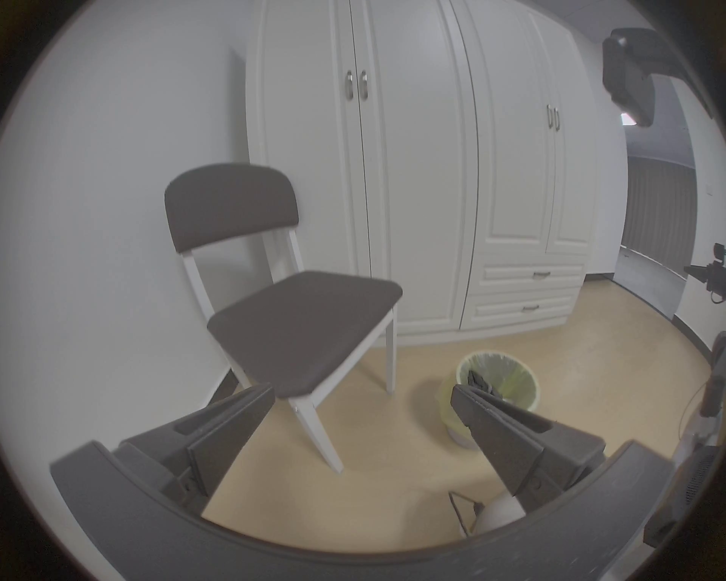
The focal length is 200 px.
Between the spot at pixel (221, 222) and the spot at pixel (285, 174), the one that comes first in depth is the spot at pixel (221, 222).
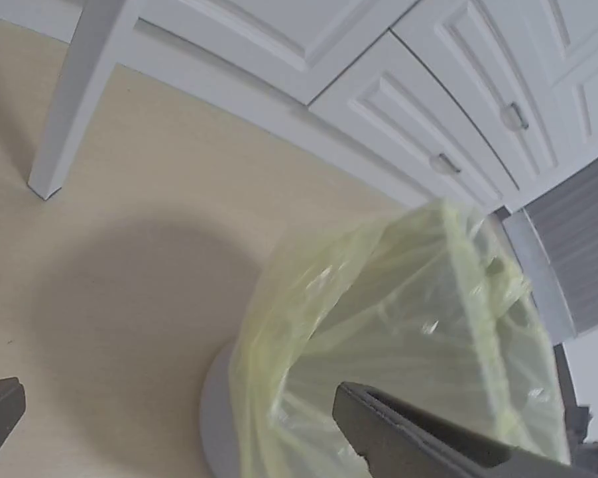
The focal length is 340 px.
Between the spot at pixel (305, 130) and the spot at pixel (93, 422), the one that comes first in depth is the spot at pixel (93, 422).
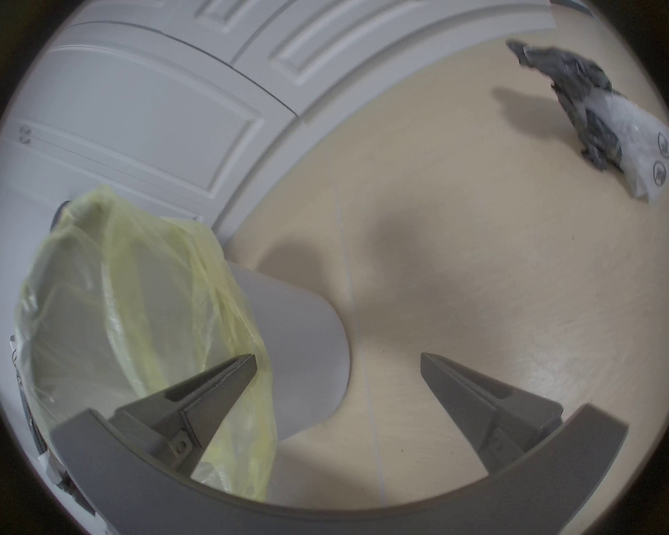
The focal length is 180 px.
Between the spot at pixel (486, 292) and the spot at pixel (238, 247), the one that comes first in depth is the spot at pixel (486, 292).
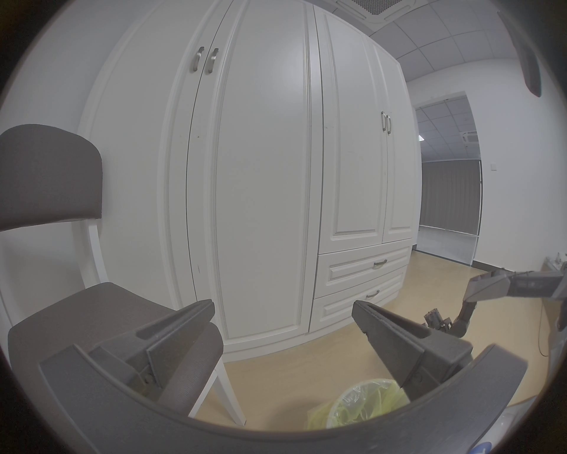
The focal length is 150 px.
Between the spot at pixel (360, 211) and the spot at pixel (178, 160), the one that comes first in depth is the spot at pixel (178, 160).
